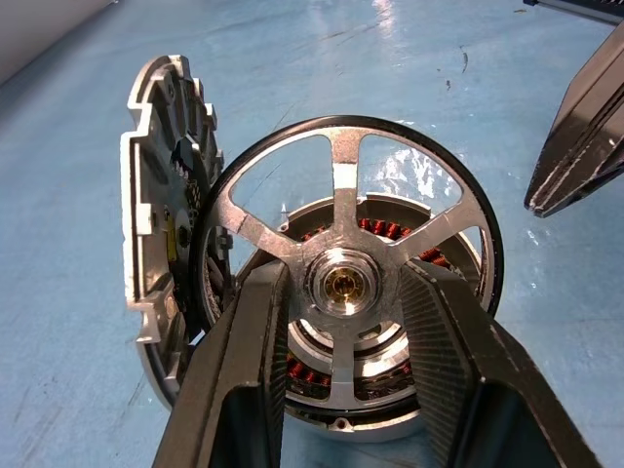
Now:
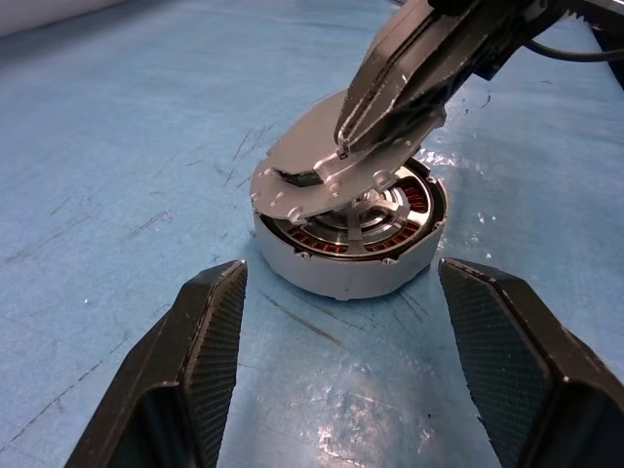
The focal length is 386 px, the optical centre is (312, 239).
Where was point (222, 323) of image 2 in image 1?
on the gripper
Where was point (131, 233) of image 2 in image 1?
[120, 417]
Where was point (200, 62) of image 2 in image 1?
[125, 125]
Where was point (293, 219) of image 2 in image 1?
moved
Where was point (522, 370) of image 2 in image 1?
on the gripper
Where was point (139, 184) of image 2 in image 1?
[108, 333]
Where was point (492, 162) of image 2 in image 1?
[510, 147]
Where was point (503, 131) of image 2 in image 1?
[502, 96]
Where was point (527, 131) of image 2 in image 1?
[530, 86]
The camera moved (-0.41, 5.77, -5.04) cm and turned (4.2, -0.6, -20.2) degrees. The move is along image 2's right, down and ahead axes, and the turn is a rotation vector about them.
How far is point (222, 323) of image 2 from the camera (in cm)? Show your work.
In image 1: it moves with the camera, so can't triangulate
Depth ≈ 8.2 cm
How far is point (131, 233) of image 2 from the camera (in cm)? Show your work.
In image 1: (120, 417)
Lens distortion: small
With the camera's turn undone = (120, 417) rotated by (-4.2, 0.6, 20.2) degrees = (64, 371)
Shift in y = 371 - 233 = 138 px
Pixels from centre = 371 - 239 = 132 px
Depth = (focal length · move down - pixels from centre · move ahead) / shift = (386 · 5.77 - 132 · (-5.04)) / 138 = (2227.22 - (-665.28)) / 138 = 2892.5 / 138 = 21.0 cm
